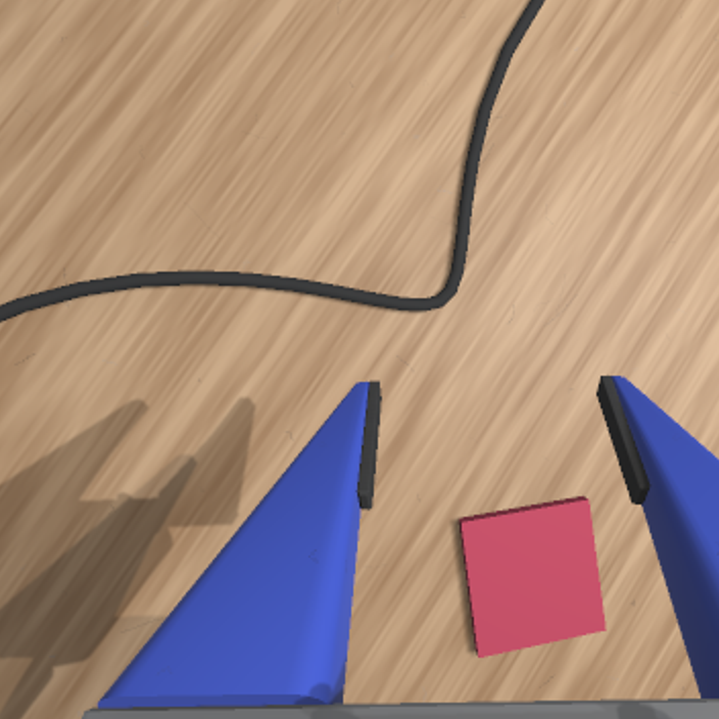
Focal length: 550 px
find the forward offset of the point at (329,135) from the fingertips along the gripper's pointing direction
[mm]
186 millimeters.
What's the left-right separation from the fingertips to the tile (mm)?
38 millimeters to the right.
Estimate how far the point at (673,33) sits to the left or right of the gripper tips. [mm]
118 millimeters to the right.
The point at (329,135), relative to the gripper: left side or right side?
Left.
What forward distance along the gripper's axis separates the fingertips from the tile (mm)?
49 millimeters.
